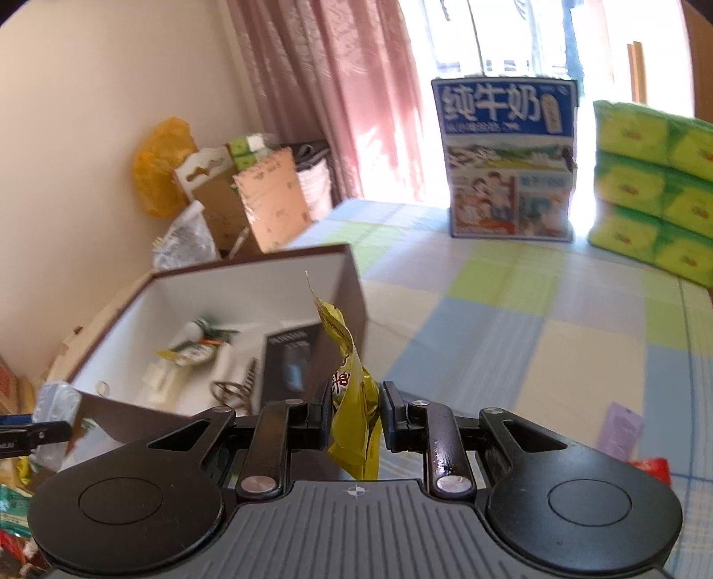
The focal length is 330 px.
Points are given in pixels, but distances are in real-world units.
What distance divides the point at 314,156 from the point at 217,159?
1.574 feet

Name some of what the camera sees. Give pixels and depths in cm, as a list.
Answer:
- yellow snack packet (352, 401): 11.6 cm
- checked cloth (535, 321): 37.6 cm
- brown box (352, 285): 37.3 cm
- blue milk carton case (508, 161): 43.6 cm

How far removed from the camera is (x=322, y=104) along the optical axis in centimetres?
143.4

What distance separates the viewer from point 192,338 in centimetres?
46.8

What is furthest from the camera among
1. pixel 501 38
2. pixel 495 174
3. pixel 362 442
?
pixel 501 38

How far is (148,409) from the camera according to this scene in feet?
0.770

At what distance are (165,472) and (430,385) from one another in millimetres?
318

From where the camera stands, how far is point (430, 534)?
4.4cm

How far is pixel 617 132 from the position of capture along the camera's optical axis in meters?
0.326

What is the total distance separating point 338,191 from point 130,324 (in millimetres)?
1477

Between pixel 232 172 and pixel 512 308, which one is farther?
pixel 232 172

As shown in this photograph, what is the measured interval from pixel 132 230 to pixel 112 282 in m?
0.287

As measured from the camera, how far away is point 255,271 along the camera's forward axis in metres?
0.428

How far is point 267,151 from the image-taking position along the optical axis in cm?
135.3

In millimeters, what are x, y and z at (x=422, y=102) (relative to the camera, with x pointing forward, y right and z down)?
(1230, 280, -894)

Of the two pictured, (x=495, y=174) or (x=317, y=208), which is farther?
(x=317, y=208)

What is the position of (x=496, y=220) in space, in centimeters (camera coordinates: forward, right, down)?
(51.0, 23.1, -14.7)

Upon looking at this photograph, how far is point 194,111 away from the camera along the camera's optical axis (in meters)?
1.485
